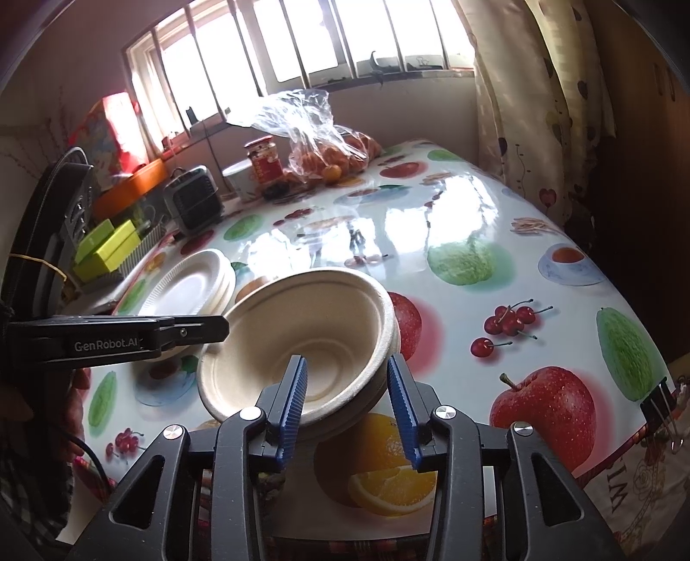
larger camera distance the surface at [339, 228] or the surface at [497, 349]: the surface at [339, 228]
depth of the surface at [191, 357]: 24.6 cm
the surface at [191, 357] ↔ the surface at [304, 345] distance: 14.4 cm
